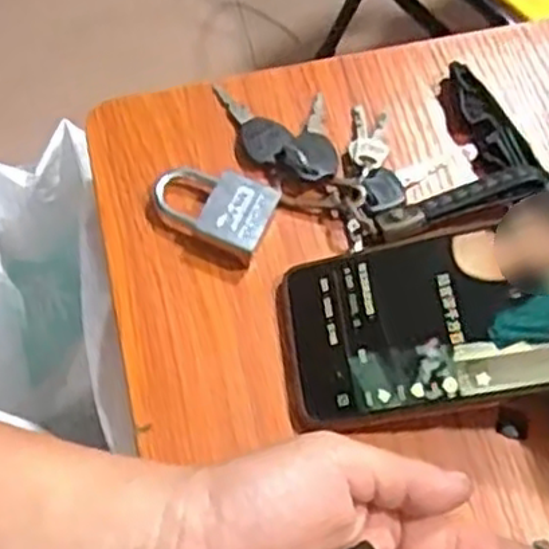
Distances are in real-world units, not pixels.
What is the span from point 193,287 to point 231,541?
158 millimetres

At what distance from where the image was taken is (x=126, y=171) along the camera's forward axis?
1.447 feet

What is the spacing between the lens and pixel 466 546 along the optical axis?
12.85 inches

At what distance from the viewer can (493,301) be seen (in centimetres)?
38.2

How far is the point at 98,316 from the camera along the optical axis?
0.475 meters

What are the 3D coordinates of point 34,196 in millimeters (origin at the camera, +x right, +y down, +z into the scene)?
(-148, -47, 502)

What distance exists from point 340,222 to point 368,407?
0.099 meters

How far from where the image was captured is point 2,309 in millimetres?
563

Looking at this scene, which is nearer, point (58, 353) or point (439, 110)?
point (439, 110)

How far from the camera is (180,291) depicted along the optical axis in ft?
1.374

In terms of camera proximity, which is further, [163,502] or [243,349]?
[243,349]

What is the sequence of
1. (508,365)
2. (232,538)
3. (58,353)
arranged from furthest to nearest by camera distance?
1. (58,353)
2. (508,365)
3. (232,538)

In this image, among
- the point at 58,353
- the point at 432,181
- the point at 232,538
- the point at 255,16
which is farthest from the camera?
the point at 255,16

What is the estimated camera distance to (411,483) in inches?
12.35

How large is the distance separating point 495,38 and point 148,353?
0.273m

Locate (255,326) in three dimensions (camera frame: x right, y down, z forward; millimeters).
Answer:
(-10, 25, 412)

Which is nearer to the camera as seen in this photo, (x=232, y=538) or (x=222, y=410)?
(x=232, y=538)

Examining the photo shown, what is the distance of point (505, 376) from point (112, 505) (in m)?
0.173

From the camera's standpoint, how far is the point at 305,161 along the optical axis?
42.9 centimetres

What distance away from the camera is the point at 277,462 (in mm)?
299

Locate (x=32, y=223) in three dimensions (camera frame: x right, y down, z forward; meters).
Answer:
(-0.160, -0.033, 0.543)

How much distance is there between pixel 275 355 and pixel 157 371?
57 millimetres

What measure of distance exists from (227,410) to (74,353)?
12.35 inches
